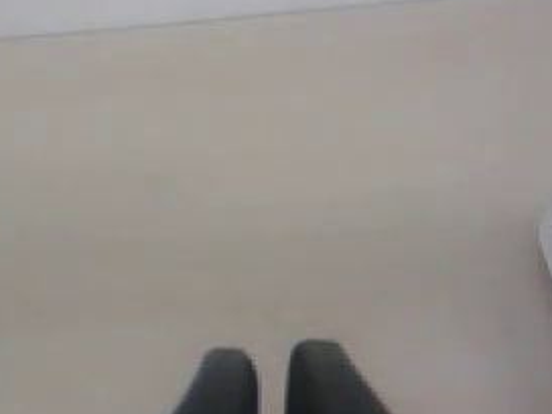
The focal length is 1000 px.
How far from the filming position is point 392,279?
1.388 feet

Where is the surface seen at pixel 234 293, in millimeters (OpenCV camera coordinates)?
(-18, 37, 424)

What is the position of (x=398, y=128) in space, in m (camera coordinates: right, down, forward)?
(0.065, -0.041, 0.526)

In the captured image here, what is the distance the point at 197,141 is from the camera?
536 mm

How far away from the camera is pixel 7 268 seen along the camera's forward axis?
45.3cm

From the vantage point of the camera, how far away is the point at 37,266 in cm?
45.2

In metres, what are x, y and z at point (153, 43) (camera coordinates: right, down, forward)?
(-0.080, -0.106, 0.646)

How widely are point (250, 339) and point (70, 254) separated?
108mm

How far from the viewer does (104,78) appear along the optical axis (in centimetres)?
61.0

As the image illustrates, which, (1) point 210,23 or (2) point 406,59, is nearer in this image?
(2) point 406,59

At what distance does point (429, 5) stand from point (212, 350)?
0.34 m

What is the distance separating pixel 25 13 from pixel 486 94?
0.31m

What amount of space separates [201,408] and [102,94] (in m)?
0.51

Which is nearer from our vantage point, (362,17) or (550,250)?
(550,250)

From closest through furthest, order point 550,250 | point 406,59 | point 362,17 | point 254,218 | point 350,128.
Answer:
point 550,250, point 254,218, point 350,128, point 406,59, point 362,17

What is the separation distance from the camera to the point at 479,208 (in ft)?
1.50

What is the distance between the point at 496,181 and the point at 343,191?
72 millimetres

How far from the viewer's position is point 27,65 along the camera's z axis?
24.95 inches

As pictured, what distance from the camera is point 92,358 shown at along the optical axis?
39.8 centimetres

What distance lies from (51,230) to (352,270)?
0.486 ft

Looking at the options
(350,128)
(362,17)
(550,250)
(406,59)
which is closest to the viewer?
(550,250)

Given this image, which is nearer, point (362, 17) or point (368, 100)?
point (368, 100)

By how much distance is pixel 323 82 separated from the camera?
0.58m
